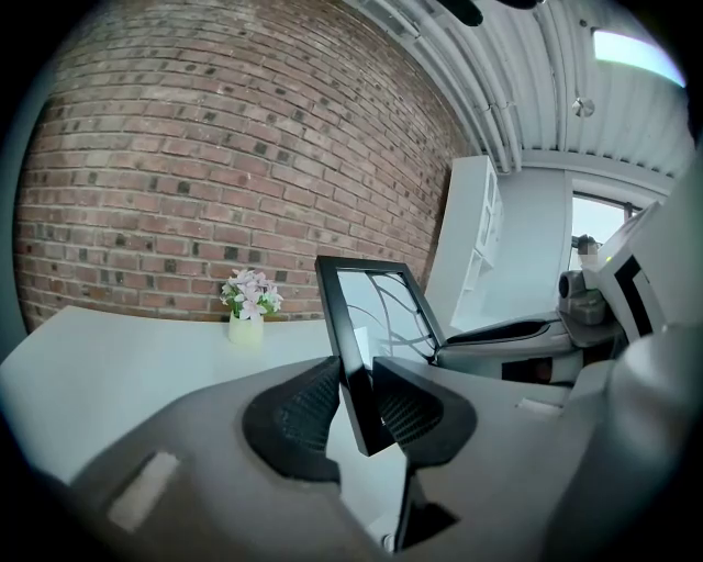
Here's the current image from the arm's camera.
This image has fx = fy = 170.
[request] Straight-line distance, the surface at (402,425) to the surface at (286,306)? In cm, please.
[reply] Estimated: 60.0cm.
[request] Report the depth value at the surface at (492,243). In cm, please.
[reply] I'd say 121.7cm.
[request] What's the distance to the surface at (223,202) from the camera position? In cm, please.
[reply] Around 39.2cm.
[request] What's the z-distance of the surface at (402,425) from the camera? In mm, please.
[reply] Approximately 74mm.
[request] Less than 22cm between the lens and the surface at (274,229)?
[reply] no
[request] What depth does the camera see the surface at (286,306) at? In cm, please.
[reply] Looks like 60.2cm.
